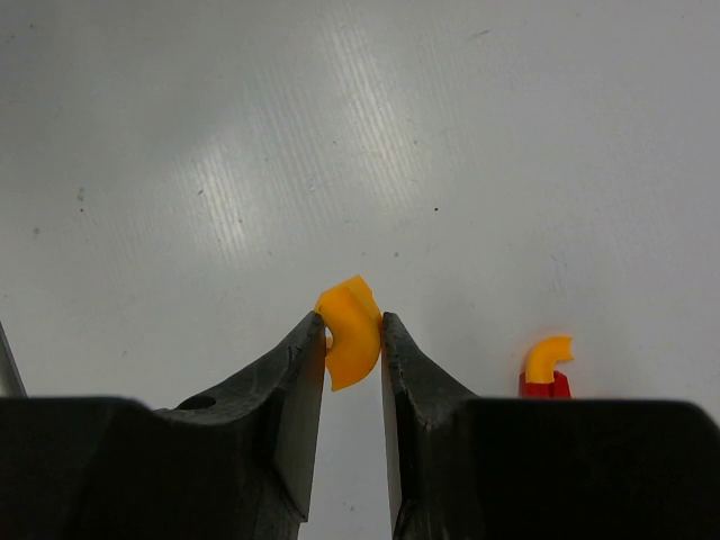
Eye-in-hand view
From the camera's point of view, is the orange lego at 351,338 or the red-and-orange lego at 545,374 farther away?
the red-and-orange lego
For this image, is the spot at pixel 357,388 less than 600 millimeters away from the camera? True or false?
True.
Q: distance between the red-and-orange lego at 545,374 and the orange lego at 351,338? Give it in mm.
Estimated: 205 millimeters.
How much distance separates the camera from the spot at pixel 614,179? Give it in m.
Around 0.305 meters.
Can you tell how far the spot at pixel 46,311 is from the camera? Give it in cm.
Maybe 30.7 centimeters.
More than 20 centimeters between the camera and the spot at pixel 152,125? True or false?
True.
